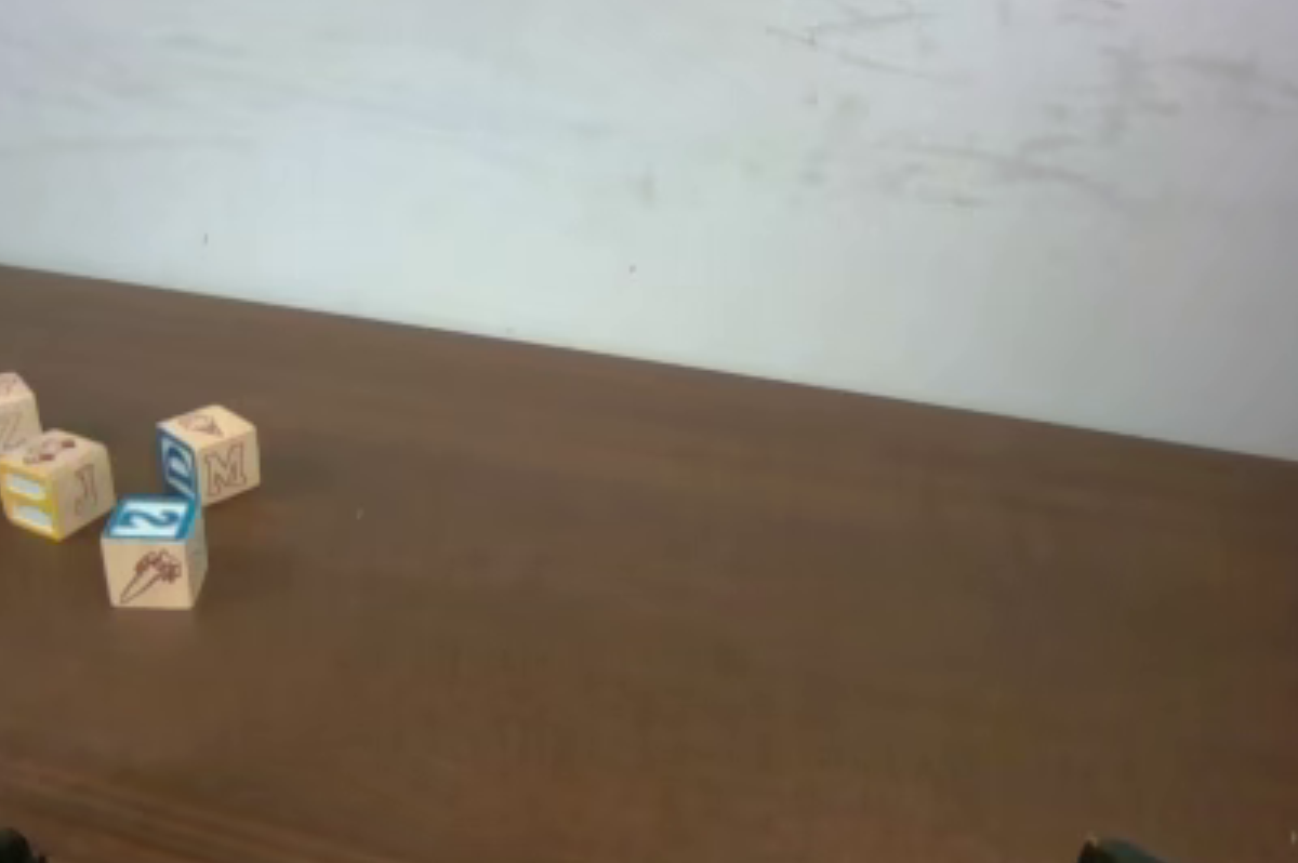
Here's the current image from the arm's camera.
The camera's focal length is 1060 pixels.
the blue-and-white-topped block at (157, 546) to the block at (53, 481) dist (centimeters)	6.8
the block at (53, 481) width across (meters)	0.046
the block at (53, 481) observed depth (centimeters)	40.9
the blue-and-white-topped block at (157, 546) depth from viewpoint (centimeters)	37.5
